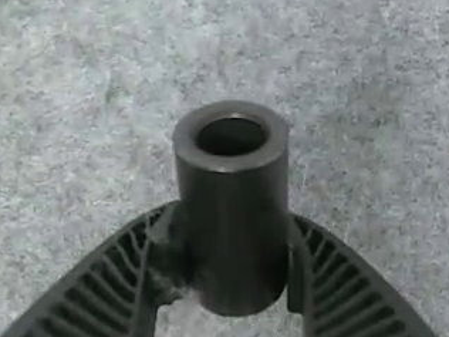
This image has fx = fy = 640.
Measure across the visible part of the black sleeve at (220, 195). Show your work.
True span ~ 4.2 cm
Endpoints: (220, 101), (220, 314)
Span in pixels = 314 - 101 = 213 px
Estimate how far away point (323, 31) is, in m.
0.276
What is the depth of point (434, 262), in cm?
23.7
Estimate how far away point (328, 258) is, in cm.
11.6
